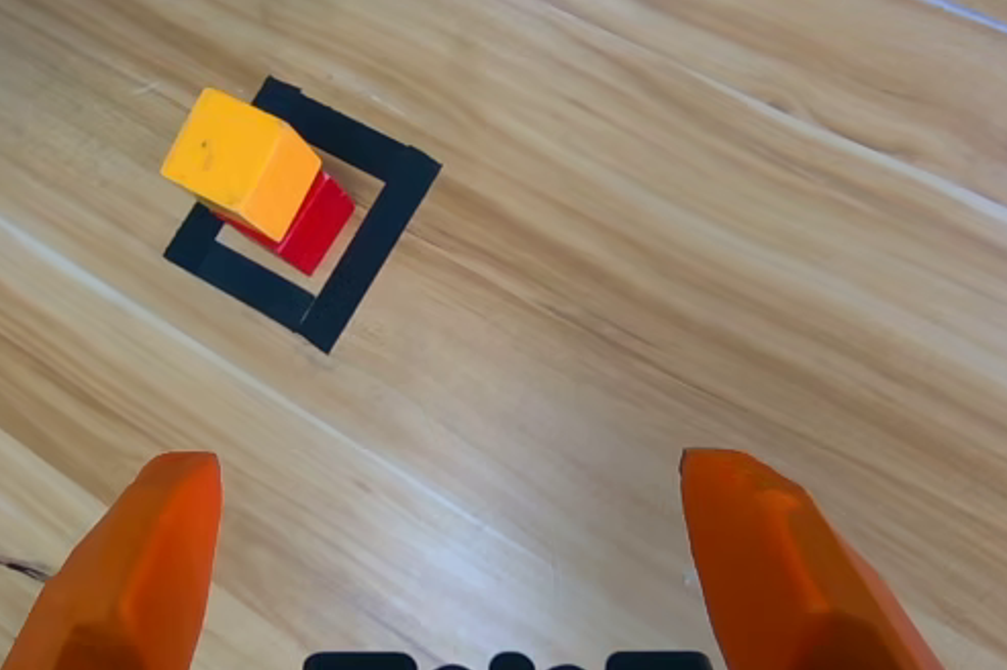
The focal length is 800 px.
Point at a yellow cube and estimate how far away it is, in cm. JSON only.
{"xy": [237, 156], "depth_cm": 30.2}
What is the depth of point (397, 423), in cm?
36.3
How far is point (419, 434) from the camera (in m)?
0.36
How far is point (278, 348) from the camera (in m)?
0.38
